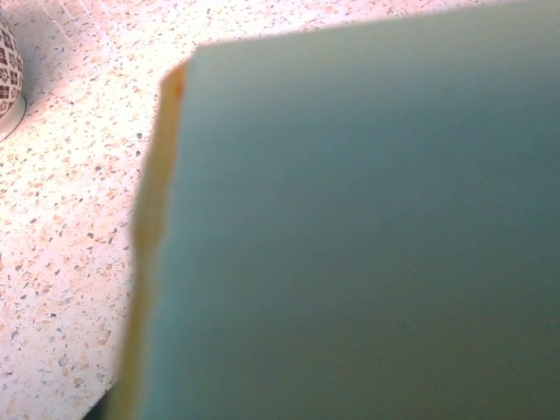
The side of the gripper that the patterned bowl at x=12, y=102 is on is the left.
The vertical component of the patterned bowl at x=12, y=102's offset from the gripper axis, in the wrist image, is four centimetres up.
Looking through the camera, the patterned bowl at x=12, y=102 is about nineteen centimetres away.
